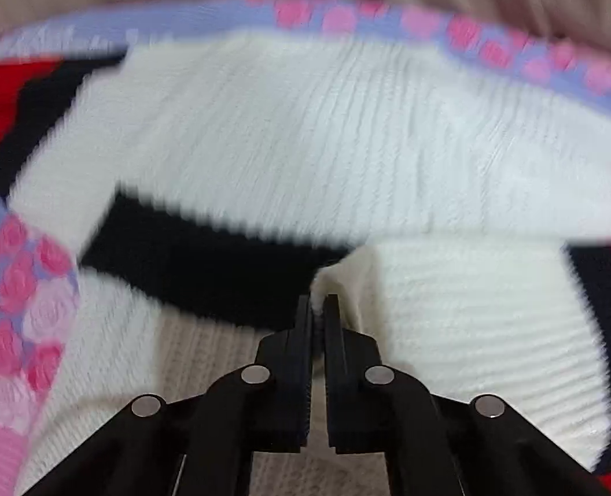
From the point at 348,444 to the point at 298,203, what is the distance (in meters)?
0.129

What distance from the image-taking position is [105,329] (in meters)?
0.136

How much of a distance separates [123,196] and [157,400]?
5.36 inches

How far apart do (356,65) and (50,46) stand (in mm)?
280

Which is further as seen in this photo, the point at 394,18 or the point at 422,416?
the point at 394,18

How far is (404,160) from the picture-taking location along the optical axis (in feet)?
0.613

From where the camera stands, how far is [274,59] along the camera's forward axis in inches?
9.14

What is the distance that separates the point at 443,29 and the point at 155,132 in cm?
26.0

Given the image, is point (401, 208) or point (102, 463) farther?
point (401, 208)

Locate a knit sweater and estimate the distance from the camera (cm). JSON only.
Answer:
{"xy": [377, 162], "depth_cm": 18.7}

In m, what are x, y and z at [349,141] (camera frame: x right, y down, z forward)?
(0.024, -0.059, 0.191)

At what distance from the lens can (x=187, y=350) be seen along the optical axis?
137 mm

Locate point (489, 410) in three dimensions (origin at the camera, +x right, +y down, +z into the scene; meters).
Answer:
(0.041, 0.038, 0.068)

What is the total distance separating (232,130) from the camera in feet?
0.644

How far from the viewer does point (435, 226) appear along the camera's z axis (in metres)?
0.175

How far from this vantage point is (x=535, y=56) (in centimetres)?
25.0

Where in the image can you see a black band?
[215,266]

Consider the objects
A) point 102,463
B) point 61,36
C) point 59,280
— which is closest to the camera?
point 102,463

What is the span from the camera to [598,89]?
23.3 cm
